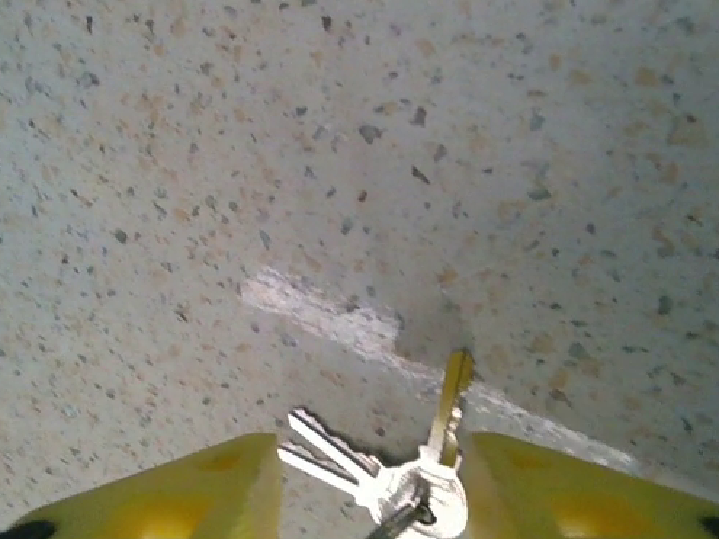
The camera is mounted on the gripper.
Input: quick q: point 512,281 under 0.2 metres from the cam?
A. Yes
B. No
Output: A.
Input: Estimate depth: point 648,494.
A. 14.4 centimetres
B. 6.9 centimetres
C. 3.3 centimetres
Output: B.
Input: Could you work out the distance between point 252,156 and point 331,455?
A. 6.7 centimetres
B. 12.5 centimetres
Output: A.
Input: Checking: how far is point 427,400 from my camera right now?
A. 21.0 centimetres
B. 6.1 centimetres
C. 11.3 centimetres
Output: C.
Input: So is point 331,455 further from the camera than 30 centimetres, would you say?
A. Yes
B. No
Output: B.
